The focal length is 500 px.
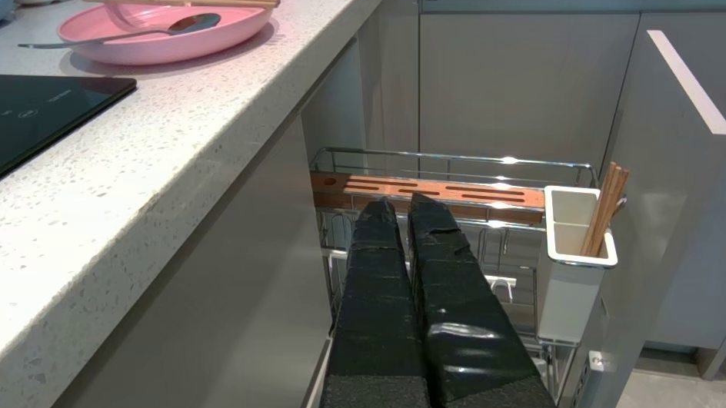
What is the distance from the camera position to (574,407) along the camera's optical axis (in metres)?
0.745

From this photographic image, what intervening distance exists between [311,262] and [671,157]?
0.403 metres

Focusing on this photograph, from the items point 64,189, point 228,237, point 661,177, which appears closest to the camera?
point 64,189

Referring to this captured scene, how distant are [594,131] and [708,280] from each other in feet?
1.266

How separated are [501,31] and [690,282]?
1.974 feet

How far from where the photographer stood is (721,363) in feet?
3.373

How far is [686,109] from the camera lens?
0.495 metres

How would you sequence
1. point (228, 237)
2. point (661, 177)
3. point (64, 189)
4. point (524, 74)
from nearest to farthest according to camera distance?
point (64, 189)
point (228, 237)
point (661, 177)
point (524, 74)

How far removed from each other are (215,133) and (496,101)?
624 mm

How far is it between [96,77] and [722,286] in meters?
1.061

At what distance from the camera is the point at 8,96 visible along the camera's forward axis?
0.380 metres

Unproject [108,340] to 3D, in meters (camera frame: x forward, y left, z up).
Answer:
(0.255, 0.134, -0.071)

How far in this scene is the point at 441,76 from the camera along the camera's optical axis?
2.770 feet

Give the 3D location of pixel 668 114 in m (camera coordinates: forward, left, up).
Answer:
(0.549, -0.329, 0.097)

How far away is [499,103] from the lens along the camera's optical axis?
84.7cm

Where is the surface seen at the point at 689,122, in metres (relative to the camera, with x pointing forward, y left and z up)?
(0.488, -0.313, 0.078)

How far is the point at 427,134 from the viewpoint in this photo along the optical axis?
2.982 feet

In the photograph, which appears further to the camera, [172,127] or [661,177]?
[661,177]

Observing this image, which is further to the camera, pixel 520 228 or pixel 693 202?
pixel 520 228

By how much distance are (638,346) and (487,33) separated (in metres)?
0.495

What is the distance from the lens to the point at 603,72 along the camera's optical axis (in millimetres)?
780

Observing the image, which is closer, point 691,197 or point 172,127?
point 172,127

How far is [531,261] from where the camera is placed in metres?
0.726
